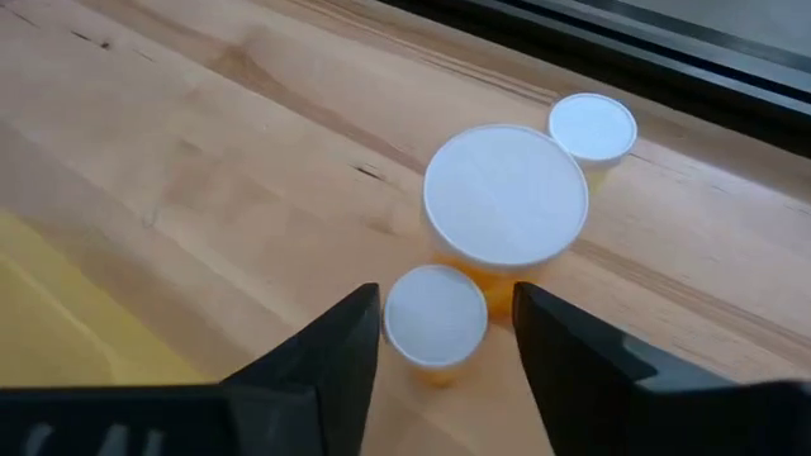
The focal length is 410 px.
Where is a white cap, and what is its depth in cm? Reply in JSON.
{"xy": [504, 190], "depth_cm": 11.4}
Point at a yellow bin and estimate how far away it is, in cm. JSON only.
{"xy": [74, 341], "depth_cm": 17.1}
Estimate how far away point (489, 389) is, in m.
0.151
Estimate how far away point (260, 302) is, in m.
0.173
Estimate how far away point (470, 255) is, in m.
0.106
